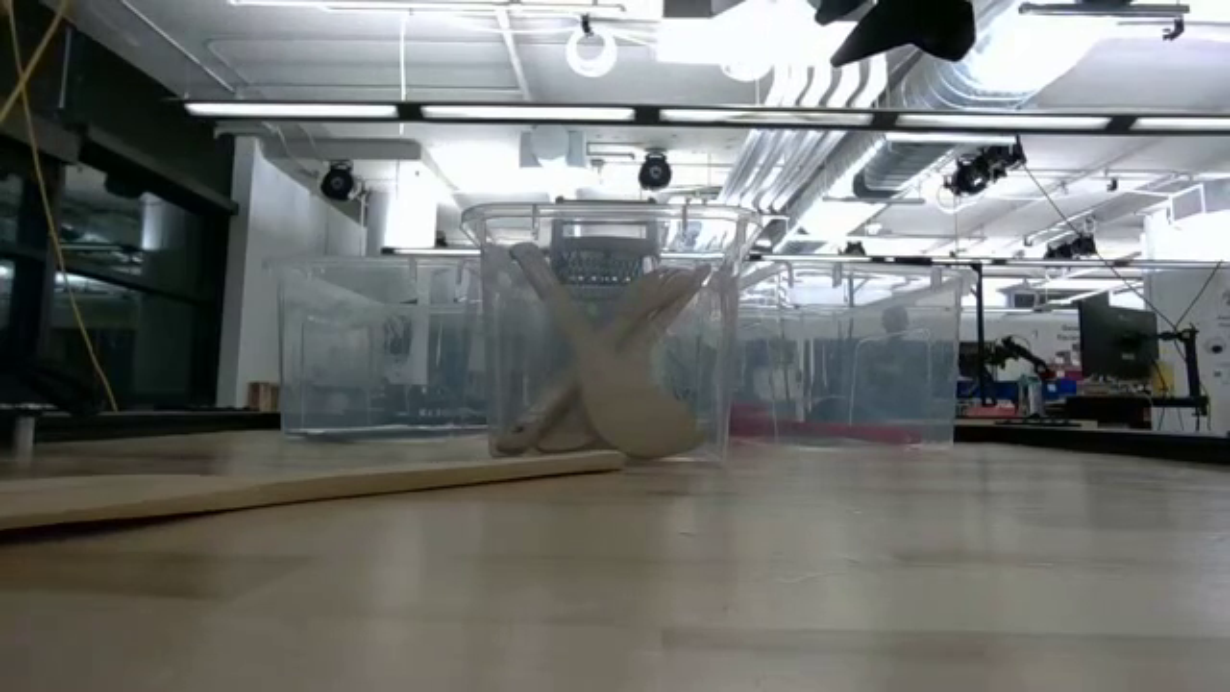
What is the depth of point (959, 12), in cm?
46.0
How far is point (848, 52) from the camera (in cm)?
45.8
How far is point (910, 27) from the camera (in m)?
0.444
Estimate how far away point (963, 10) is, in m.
0.458
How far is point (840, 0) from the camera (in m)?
0.416
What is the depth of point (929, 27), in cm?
44.6
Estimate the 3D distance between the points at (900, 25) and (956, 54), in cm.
6.5
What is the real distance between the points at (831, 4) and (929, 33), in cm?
8.7
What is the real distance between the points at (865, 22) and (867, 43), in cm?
2.0
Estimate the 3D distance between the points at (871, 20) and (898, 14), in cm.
1.8
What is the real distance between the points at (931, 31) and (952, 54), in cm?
4.0
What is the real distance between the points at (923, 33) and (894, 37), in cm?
2.3
